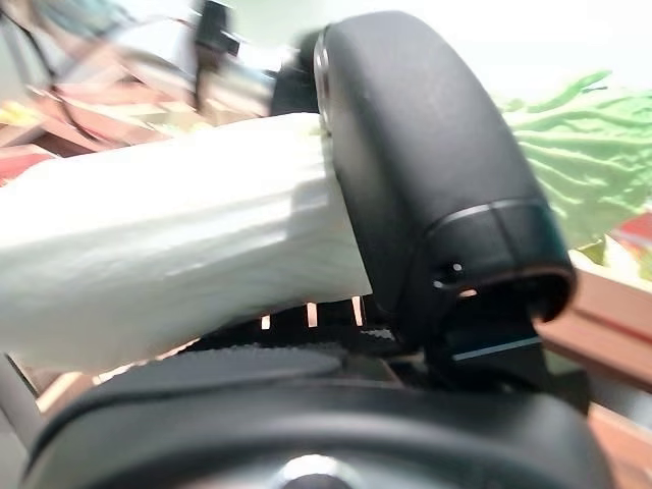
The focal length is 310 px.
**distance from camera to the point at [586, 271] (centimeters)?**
38.7 centimeters

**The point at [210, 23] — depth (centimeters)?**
22.9 centimeters

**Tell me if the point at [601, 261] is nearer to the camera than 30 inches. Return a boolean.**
True

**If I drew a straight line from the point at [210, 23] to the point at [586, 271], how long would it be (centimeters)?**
48.8 centimeters

